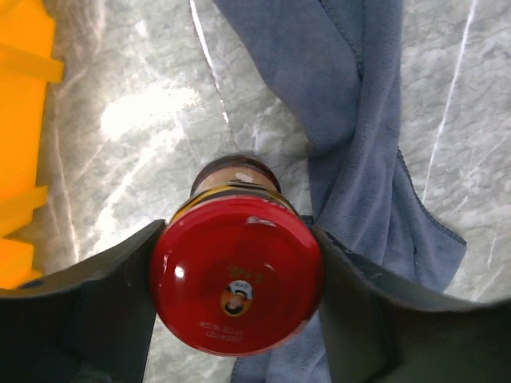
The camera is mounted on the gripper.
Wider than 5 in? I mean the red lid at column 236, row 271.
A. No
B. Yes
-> A. No
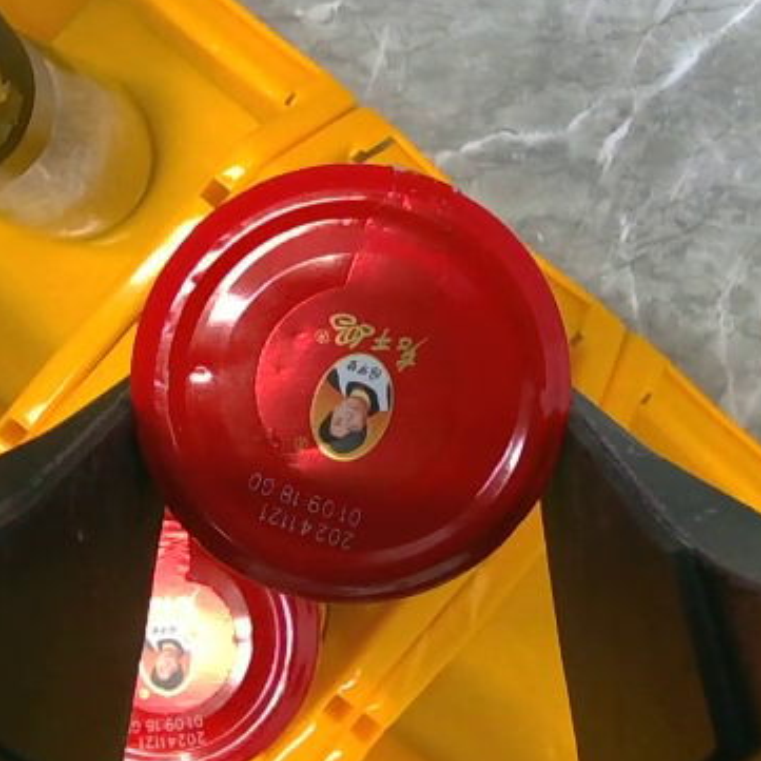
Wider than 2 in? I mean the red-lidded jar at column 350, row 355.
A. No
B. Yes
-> B. Yes
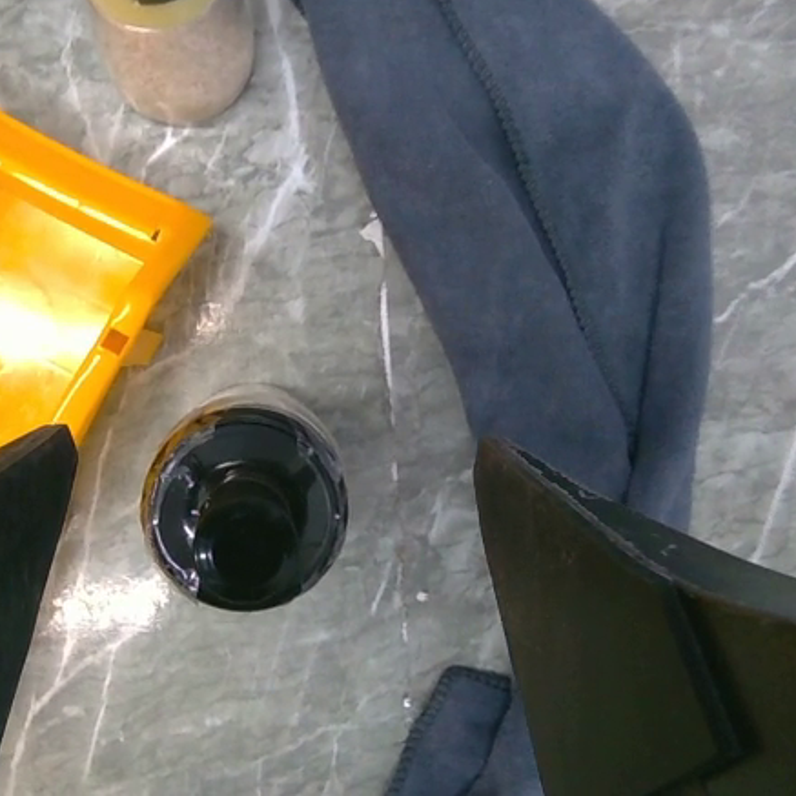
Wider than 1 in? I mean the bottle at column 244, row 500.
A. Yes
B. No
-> A. Yes
